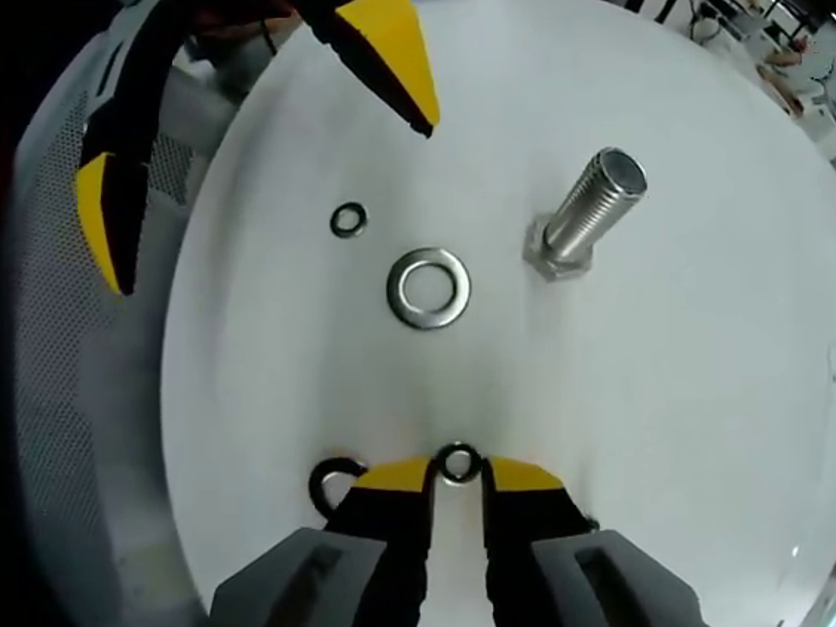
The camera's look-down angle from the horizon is 78 degrees.
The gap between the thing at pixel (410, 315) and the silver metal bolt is 3 cm.
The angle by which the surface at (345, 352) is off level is 0 degrees.
